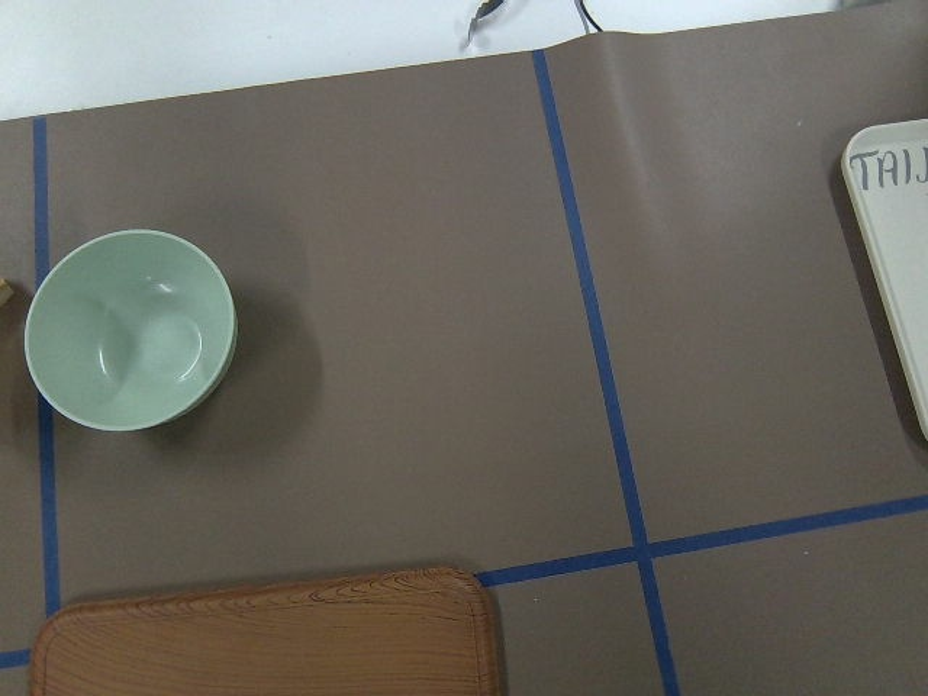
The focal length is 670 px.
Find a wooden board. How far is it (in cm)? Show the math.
Pixel: (411, 631)
Opposite edges: (41, 632), (493, 632)
Apparent span = 493 - 41 = 452 px
Actual span ~ 29.3 cm
Depth = focal length * actual span / apparent span = 670 * 29.3 / 452 = 43.4 cm
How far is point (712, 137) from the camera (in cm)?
53.4
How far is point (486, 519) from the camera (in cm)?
46.7
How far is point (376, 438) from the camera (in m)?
0.48
